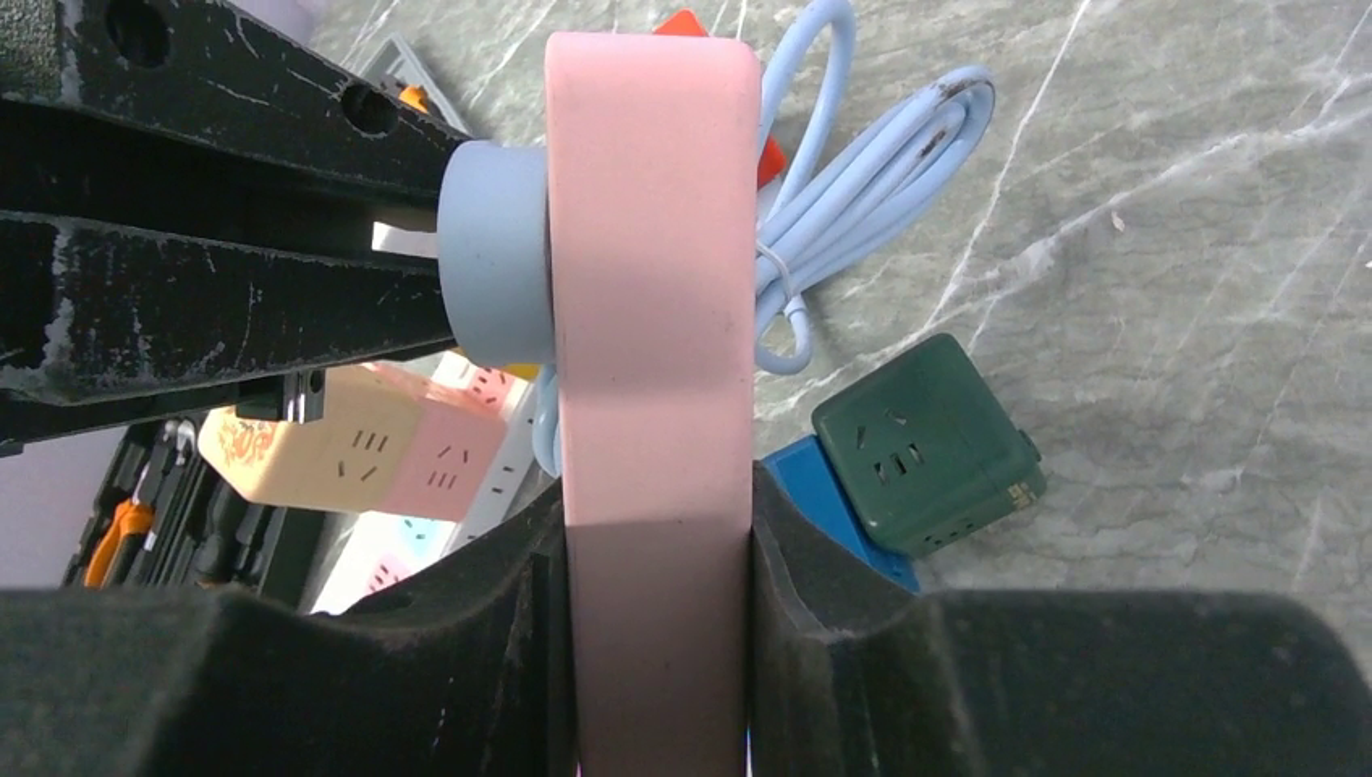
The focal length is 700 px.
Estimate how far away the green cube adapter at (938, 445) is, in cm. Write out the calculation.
Physical span: about 5.6 cm
Edges: (849, 499), (1000, 408)
Apparent span = sqrt((1000 - 849)^2 + (499 - 408)^2) = 176 px
Distance from the camera = focal length * physical span / apparent span = 700 * 5.6 / 176 = 22.3 cm
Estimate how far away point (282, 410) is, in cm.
16.2
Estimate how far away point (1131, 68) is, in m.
0.28
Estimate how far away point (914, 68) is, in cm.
33.8
